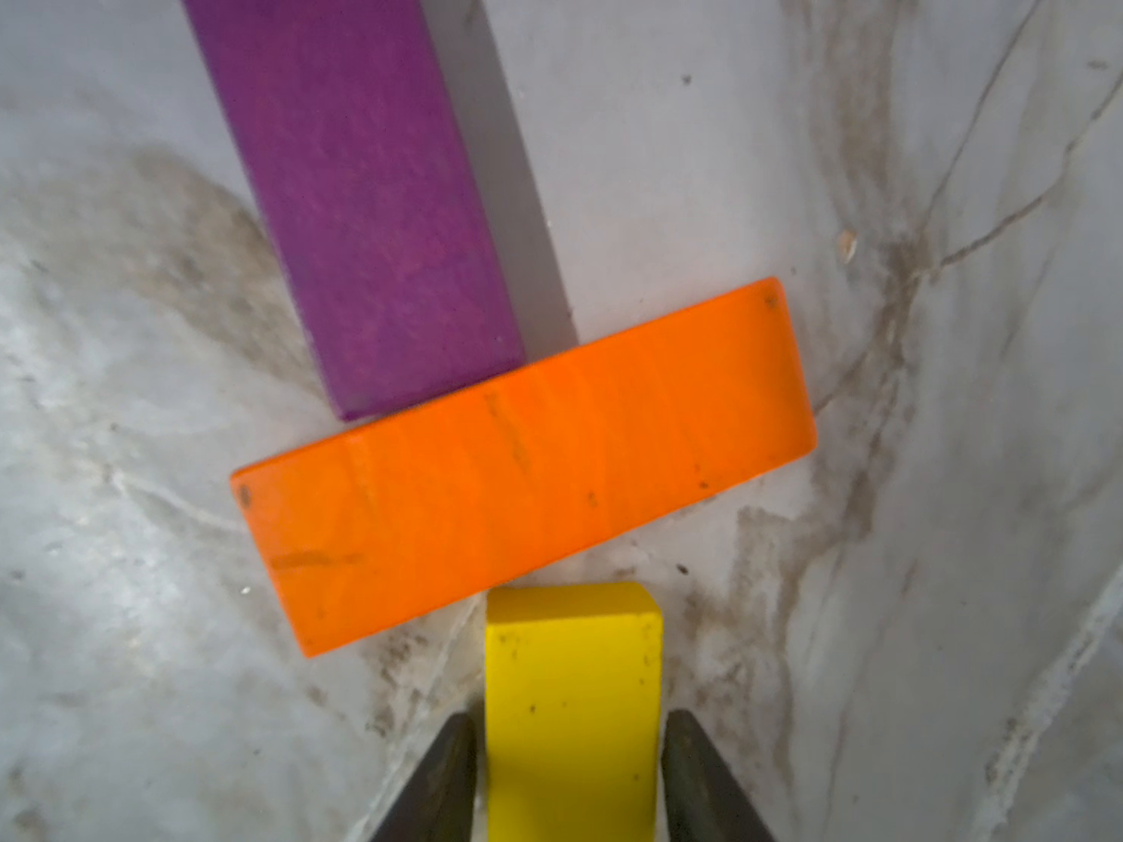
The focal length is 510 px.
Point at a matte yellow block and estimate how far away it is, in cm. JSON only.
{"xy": [575, 643], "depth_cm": 8.1}
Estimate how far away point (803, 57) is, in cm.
9.2
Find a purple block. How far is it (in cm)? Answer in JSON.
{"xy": [322, 70], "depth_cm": 6.7}
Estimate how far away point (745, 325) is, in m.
0.082
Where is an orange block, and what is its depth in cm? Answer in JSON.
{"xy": [413, 511], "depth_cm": 7.6}
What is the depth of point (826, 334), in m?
0.100
